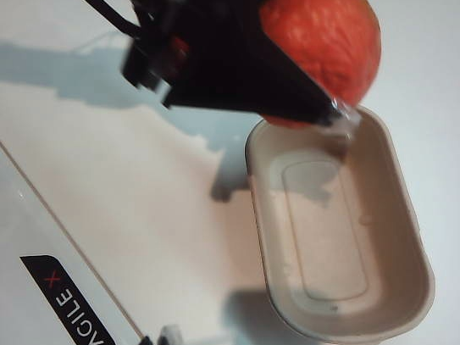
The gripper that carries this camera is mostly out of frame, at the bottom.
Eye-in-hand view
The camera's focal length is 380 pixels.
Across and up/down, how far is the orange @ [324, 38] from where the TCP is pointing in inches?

2.6 inches right, 1.9 inches up.

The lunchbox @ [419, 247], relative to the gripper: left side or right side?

Right.

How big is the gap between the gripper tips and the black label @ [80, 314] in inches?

10.8 inches.

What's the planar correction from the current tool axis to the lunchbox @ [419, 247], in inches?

6.5 inches right, 3.6 inches down.

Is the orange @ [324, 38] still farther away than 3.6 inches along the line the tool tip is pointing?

Yes.

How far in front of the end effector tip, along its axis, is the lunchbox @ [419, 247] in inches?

6.0 inches.

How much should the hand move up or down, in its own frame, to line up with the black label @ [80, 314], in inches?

7.5 inches down.

